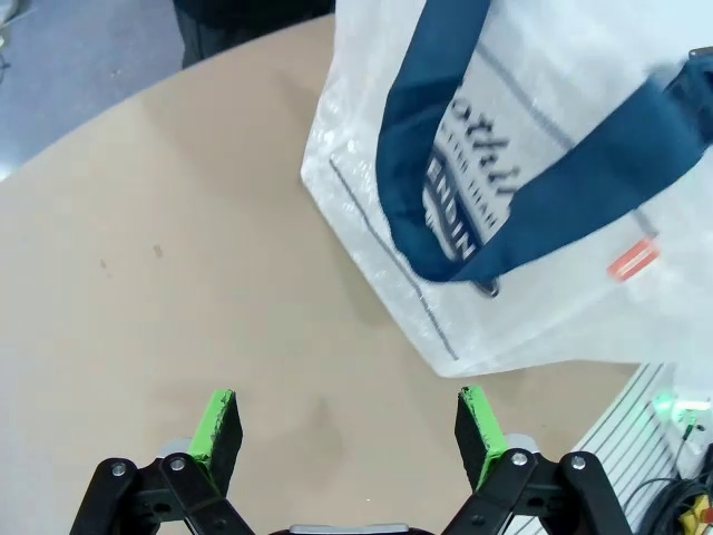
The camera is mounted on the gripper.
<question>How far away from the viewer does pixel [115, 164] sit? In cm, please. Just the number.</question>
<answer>35.3</answer>
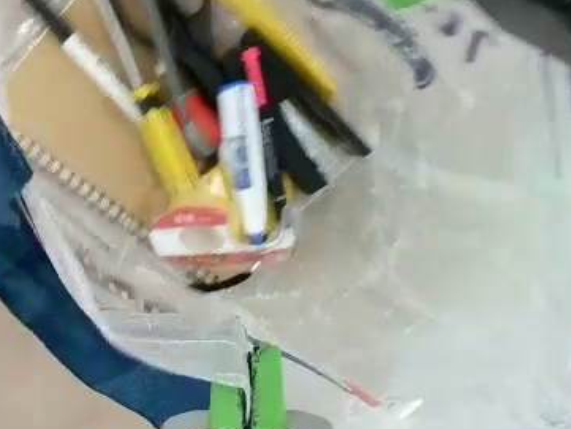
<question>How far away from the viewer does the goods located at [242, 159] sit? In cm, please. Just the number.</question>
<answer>35.1</answer>
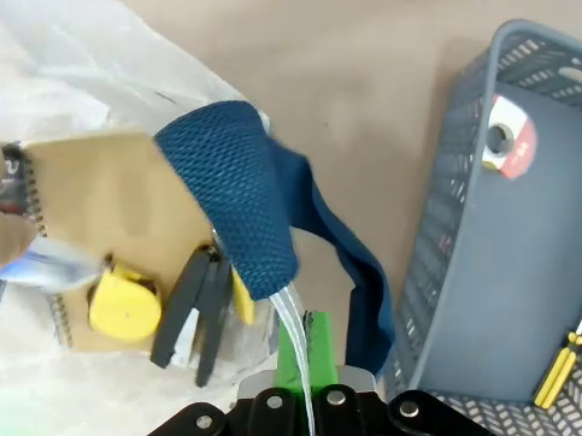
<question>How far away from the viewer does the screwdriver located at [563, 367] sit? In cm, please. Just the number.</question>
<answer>31.8</answer>
